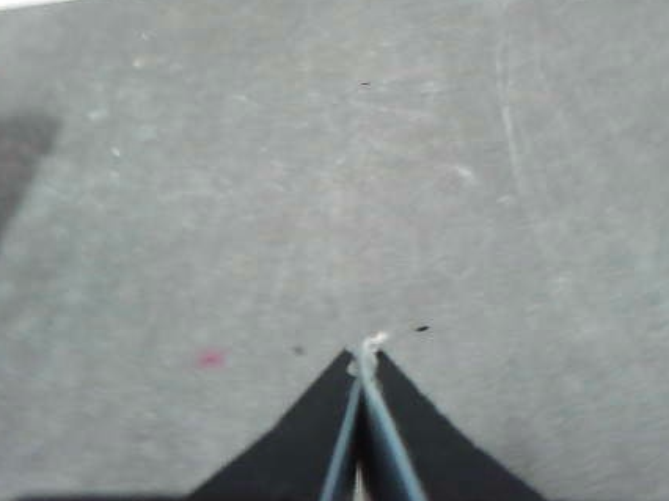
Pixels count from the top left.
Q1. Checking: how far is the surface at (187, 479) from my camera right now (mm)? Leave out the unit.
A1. 250

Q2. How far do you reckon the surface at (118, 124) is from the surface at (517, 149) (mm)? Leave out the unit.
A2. 257

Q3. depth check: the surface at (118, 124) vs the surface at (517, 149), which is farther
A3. surface at (118, 124)

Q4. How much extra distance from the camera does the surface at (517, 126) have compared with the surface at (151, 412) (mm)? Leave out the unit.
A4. 134

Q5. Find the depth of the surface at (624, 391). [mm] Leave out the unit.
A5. 255

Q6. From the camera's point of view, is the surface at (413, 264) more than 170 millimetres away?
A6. Yes

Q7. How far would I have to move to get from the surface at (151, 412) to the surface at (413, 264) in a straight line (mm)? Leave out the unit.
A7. 129

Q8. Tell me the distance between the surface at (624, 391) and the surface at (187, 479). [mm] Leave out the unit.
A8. 158

